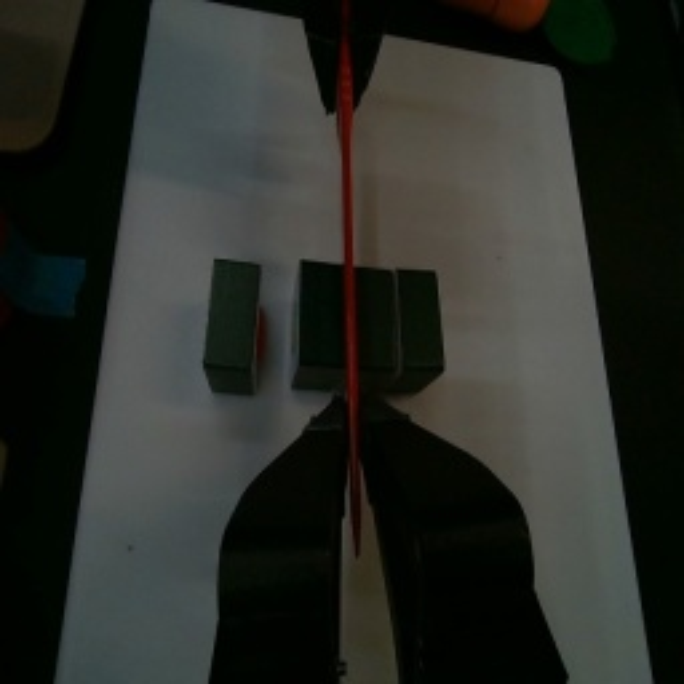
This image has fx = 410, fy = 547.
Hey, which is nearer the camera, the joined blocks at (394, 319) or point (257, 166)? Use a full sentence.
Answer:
Weighing the joined blocks at (394, 319) against point (257, 166) for camera distance, the nearer is the joined blocks at (394, 319).
